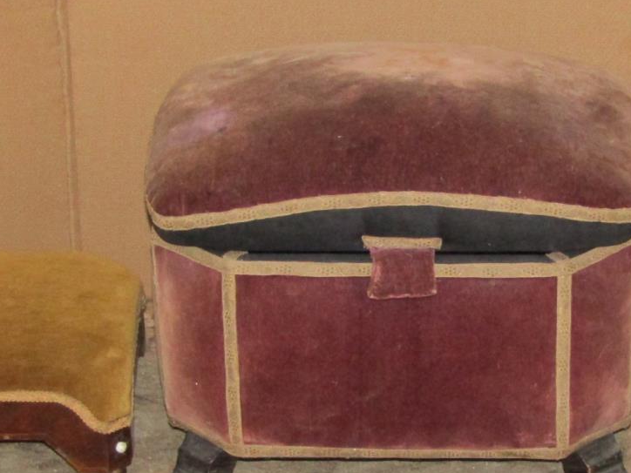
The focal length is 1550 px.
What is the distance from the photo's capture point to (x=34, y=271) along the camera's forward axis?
2493 millimetres

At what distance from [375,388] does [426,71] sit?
465 millimetres

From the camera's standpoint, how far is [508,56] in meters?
2.39

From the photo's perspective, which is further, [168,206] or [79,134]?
[79,134]

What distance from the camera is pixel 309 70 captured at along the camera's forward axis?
230cm

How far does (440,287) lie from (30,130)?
3.34 feet

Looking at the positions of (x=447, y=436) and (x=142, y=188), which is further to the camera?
(x=142, y=188)

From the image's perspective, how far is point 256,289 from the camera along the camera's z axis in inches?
84.5

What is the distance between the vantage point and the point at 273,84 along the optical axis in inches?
89.5

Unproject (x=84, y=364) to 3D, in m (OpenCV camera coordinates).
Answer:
(-0.33, 0.18, 2.25)

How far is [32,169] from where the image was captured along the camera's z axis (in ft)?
9.36

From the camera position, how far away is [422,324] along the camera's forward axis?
2.13 m

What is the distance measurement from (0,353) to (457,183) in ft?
2.33

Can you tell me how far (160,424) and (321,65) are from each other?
0.65 meters

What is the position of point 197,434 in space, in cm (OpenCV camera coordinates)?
(-17, 29, 230)

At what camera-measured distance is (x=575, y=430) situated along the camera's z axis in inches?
86.6

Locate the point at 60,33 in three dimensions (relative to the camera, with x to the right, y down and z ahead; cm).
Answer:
(-45, -36, 280)

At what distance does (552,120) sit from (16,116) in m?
1.08

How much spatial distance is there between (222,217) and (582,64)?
69 centimetres

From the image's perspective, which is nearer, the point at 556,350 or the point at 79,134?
the point at 556,350

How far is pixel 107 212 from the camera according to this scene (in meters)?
2.91
